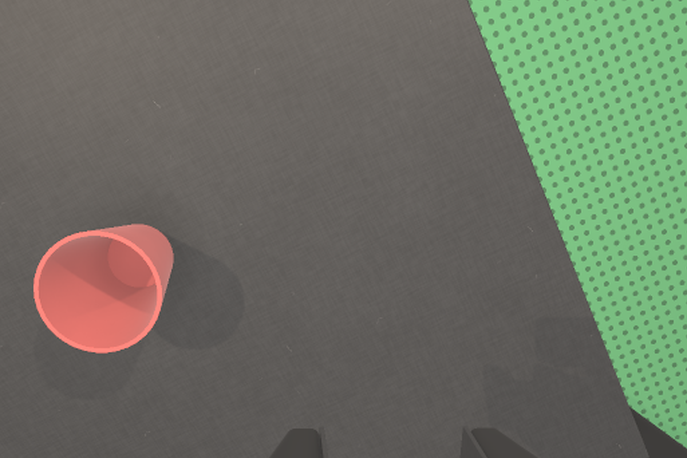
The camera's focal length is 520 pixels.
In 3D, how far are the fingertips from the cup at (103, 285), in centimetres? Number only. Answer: 35.1
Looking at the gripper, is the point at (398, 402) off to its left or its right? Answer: right
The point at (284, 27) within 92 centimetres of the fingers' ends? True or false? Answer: True.
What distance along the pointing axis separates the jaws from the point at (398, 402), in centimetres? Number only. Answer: 33.5
